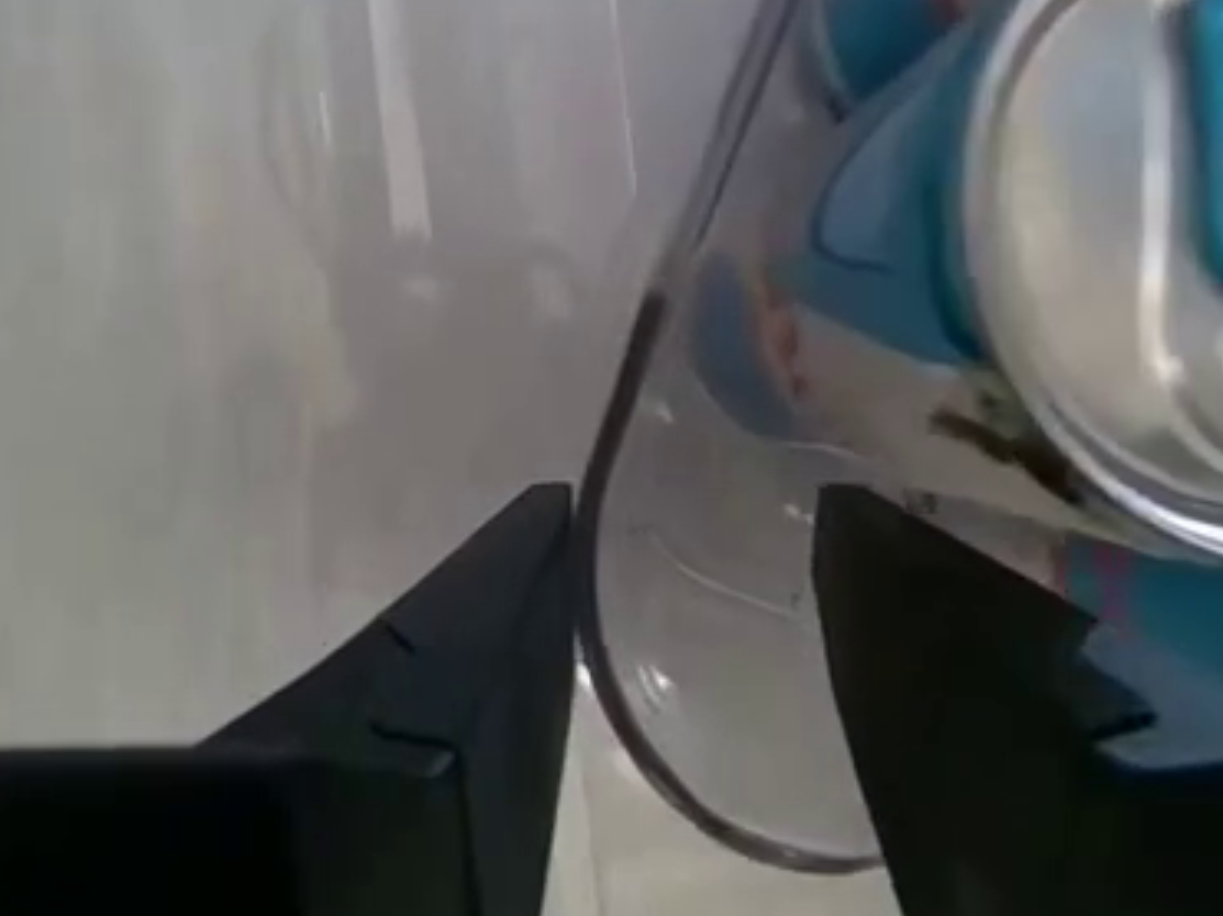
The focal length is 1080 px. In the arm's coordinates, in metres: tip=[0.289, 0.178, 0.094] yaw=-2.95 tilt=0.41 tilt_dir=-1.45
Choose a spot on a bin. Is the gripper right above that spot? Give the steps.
Bin: pixel (674, 462)
Spot straight below the gripper: (647, 467)
Gap right in the image ≈ 0.005 m
Gap up in the image ≈ 0.001 m
Image right, in the arm's axes = (cos(yaw), sin(yaw)) = (cos(-2.95), sin(-2.95)) = (-0.982, -0.190)
Image up, in the arm's axes = (-sin(yaw), cos(yaw)) = (0.190, -0.982)
Move = gap right × image right + gap up × image up = 0.005 × (-0.982, -0.190) + 0.001 × (0.190, -0.982) = (-0.005, -0.002) m
New position = tip + move = (0.289, 0.178) + (-0.005, -0.002) = (0.284, 0.176) m
Distance to move = √((-0.005)² + (-0.002)²) = 0.005 m
Lined up (within 0.02 m)? 0.005 < 0.02, so yes
